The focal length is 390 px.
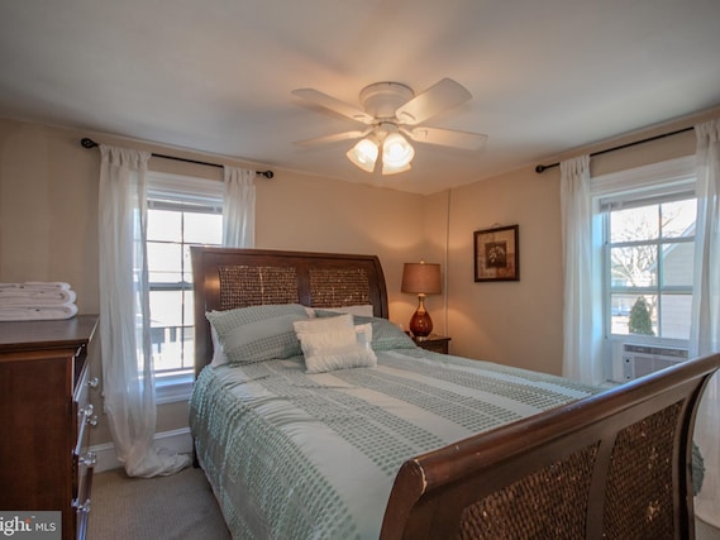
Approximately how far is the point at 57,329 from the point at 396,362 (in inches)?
68.3

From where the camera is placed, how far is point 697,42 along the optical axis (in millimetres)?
1554

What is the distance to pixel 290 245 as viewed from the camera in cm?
346

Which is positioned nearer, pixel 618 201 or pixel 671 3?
pixel 671 3

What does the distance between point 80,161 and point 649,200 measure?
3.92m

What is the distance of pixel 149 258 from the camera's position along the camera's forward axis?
9.91 feet

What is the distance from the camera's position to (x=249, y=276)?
308cm

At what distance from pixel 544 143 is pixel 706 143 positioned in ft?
3.01

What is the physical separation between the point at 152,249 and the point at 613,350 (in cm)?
354

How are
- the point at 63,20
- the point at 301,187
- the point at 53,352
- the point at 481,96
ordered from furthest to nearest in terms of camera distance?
the point at 301,187 → the point at 481,96 → the point at 63,20 → the point at 53,352

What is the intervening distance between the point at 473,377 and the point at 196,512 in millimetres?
1724

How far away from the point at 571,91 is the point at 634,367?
6.36 feet

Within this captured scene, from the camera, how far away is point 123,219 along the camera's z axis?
8.93 feet

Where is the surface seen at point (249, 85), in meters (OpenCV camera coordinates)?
(-0.57, -0.96, 2.03)

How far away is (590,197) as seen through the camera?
9.00ft

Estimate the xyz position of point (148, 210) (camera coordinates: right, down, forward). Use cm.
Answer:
(-157, -45, 296)

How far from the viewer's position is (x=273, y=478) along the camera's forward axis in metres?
1.25

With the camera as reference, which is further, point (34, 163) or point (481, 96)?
point (34, 163)

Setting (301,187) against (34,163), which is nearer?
(34,163)

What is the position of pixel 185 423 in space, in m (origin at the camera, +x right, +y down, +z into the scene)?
(-1.33, 1.17, 3.02)

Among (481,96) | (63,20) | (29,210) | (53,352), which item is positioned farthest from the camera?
(29,210)

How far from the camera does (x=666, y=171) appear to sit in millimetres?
2378

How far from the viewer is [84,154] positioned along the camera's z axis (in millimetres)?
2712
